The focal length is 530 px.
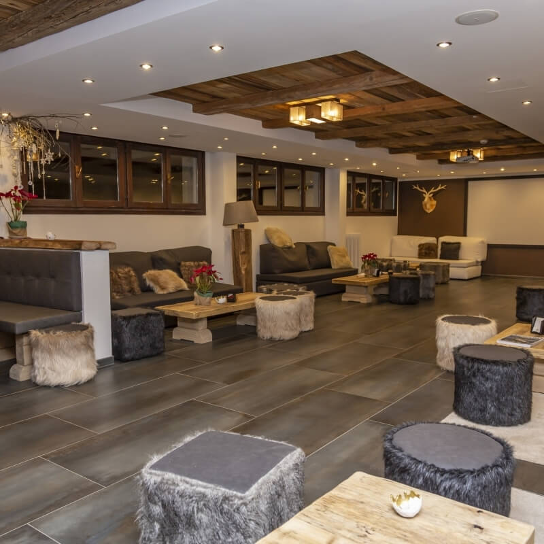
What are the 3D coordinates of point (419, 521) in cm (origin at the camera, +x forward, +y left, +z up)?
(156, -43, -73)

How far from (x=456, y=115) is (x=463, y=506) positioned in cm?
602

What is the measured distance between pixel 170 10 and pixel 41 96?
7.69ft

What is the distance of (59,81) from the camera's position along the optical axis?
4164 mm

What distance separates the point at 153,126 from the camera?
599 cm

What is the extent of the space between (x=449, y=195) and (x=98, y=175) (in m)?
9.22

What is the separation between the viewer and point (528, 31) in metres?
3.12

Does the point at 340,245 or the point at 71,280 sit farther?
the point at 340,245

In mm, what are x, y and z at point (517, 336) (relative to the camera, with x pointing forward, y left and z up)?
(4066, -1881, -498)

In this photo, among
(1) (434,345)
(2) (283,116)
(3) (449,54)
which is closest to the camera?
(3) (449,54)

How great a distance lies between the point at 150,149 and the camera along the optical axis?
7344mm

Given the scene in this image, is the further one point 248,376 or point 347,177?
point 347,177

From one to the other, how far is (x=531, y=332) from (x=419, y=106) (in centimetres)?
276

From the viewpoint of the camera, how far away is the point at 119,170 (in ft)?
22.7

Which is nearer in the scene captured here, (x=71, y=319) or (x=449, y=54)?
(x=449, y=54)

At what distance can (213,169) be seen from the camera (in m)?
8.25

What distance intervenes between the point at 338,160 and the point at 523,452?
7.16 metres

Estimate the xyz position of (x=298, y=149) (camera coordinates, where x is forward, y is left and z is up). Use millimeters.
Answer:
(8086, -399, 1862)

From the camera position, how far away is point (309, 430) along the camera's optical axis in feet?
10.9

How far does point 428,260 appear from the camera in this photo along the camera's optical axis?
40.5 feet

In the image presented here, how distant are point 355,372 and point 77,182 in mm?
4097

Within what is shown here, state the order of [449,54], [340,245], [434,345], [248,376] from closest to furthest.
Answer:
[449,54], [248,376], [434,345], [340,245]

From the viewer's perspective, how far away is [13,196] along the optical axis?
5359 millimetres
